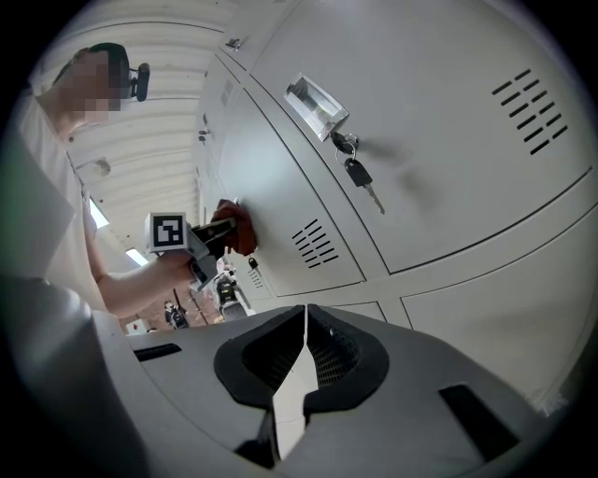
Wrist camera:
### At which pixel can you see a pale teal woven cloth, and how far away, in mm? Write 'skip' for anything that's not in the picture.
skip

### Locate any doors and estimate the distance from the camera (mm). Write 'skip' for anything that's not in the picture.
column 349, row 167, 100 mm

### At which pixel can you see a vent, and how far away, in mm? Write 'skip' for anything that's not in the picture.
column 315, row 246, 202 mm

